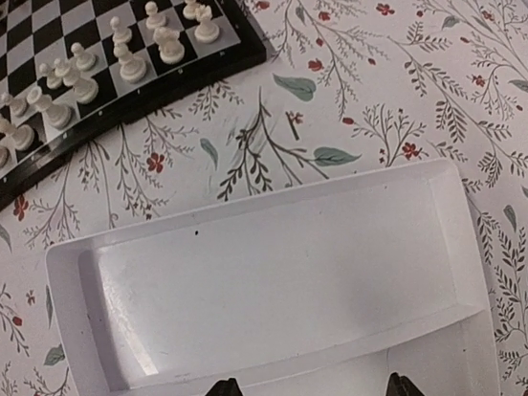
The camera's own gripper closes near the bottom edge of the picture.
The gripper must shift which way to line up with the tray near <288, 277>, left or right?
left
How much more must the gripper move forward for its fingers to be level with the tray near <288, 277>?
10.9 centimetres
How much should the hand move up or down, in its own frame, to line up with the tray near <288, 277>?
down: 2.8 centimetres
